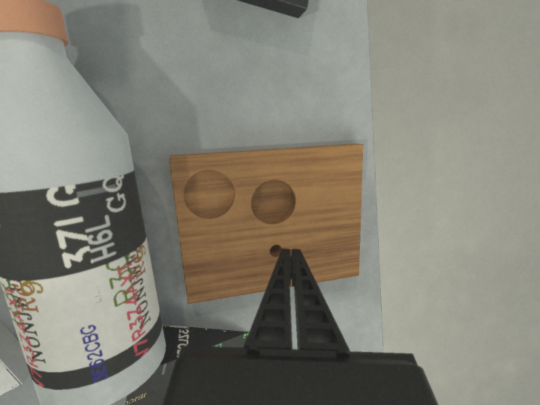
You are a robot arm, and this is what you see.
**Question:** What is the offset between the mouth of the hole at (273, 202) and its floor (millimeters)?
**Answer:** about 10 mm

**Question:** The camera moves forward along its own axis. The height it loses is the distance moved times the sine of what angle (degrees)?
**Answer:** about 71 degrees

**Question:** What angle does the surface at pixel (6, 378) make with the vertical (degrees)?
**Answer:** about 90 degrees

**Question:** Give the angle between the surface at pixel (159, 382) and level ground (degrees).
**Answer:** about 32 degrees

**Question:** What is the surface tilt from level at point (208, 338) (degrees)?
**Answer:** about 90 degrees

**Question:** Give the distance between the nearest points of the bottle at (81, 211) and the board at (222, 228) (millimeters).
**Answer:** about 19 mm

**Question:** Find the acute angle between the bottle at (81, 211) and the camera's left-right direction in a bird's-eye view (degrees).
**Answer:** about 86 degrees

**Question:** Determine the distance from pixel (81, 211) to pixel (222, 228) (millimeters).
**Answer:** about 85 mm

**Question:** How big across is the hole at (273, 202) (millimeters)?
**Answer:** about 31 mm

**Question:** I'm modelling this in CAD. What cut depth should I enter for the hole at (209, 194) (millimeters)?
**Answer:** about 5 mm

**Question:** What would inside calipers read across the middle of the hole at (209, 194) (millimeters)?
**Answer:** about 32 mm

